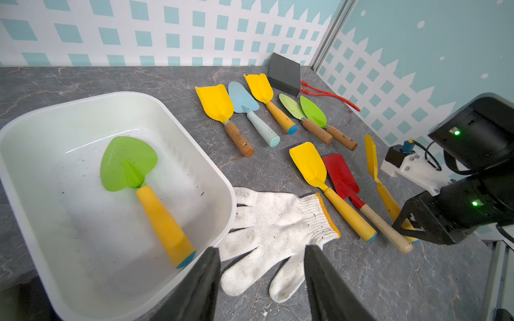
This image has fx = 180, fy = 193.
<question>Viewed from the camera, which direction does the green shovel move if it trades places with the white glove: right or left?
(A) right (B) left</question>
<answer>(A) right</answer>
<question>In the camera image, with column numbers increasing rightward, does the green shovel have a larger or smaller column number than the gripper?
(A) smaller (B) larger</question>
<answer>(A) smaller</answer>
